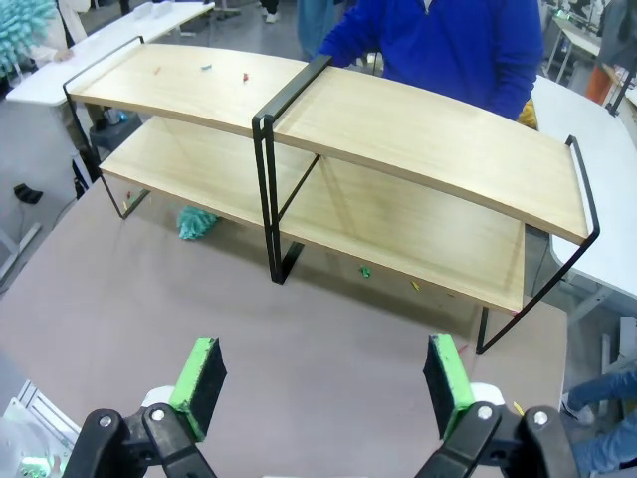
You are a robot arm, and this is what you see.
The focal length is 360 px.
From the lens, the spot at 557,445 is about 67 millimeters away.
The camera's distance to the spot at 231,222 comes out to 751 millimeters.
The segment joining the spot at 221,396 and the spot at 134,164 has a length of 460 millimeters.
